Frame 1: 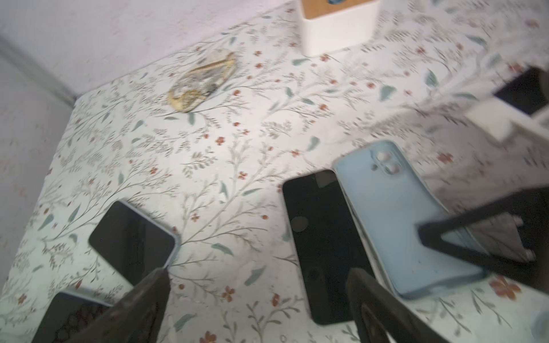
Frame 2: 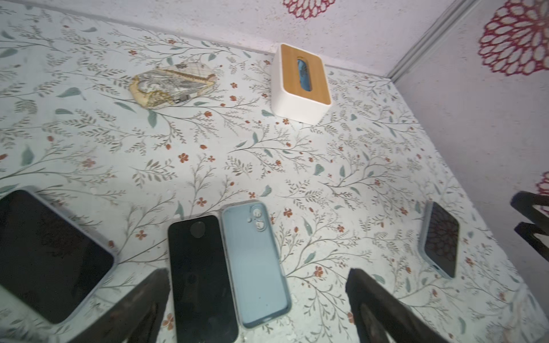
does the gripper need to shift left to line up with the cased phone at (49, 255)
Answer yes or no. yes
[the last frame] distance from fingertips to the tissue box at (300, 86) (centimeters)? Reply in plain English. Measured from the fingertips, the tissue box at (300, 86) is 39.8 cm away.
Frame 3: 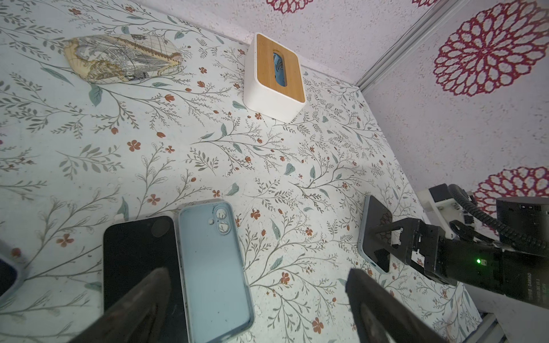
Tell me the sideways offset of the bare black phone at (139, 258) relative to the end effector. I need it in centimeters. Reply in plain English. The side offset from the fingertips to the bare black phone at (139, 258) works out to 12.6 cm left.
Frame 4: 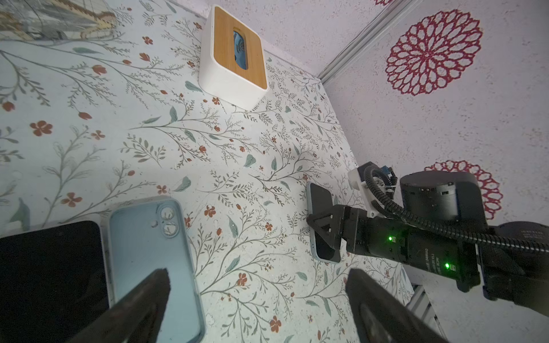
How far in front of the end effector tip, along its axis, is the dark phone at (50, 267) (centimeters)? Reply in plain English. The along-axis distance from the fingertips to the dark phone at (50, 267) works out to 5.1 cm.
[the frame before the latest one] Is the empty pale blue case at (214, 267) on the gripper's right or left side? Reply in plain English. With respect to the fingers, the empty pale blue case at (214, 267) is located on the left.
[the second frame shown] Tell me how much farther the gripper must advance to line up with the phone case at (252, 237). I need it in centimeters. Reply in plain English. Counting only the direction the gripper points, the phone case at (252, 237) is ahead of the jaw tips by 15.6 cm.
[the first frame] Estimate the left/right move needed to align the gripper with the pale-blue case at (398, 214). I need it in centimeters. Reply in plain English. In the left-right direction, the pale-blue case at (398, 214) is displaced from the claw by 15.3 cm right.
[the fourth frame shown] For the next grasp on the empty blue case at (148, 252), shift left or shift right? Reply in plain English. Relative to the gripper, the empty blue case at (148, 252) is on the left.
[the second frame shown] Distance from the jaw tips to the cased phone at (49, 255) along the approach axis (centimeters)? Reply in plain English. Projected onto the approach axis, the distance from the fingertips to the cased phone at (49, 255) comes to 9.0 cm.
